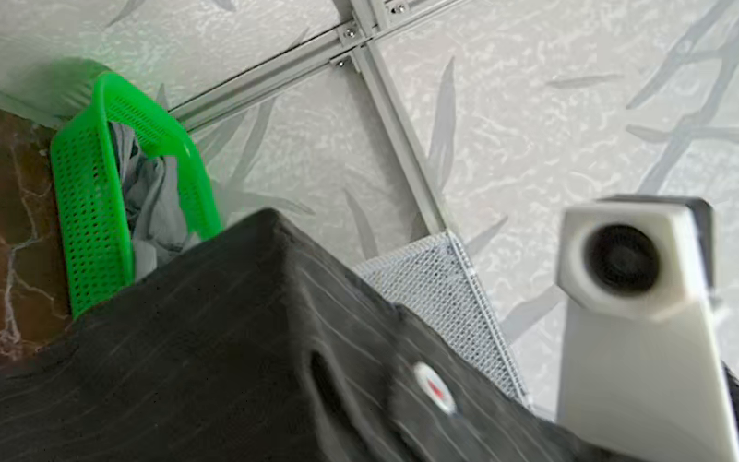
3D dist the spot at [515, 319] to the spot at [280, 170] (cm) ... 31.6
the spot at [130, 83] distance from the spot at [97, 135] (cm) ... 10.5
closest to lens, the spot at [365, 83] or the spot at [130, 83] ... spot at [130, 83]
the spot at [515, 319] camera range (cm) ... 77.4
